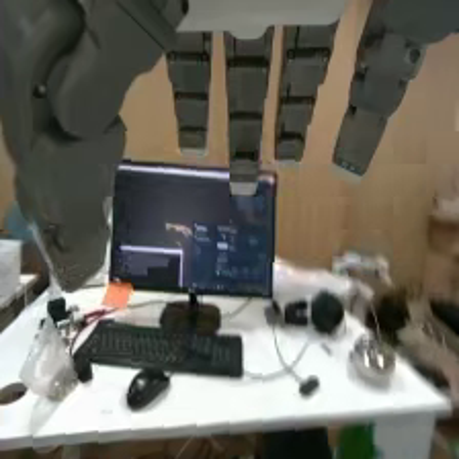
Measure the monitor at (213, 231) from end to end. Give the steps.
True span ≈ 53.7 cm
Edge pixels: (114, 225), (273, 235)
Span in the image = √((273 − 114)² + (235 − 225)²) = 159 px
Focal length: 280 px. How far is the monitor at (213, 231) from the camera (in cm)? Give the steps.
Depth = focal length × true span / span in the image = 280 × 53.7 / 159 = 94.6 cm
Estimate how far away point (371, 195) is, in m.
3.071
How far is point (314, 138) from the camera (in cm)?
258.3
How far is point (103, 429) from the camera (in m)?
0.556
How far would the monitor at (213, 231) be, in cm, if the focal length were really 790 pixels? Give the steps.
Depth = focal length × true span / span in the image = 790 × 53.7 / 159 = 266.8 cm
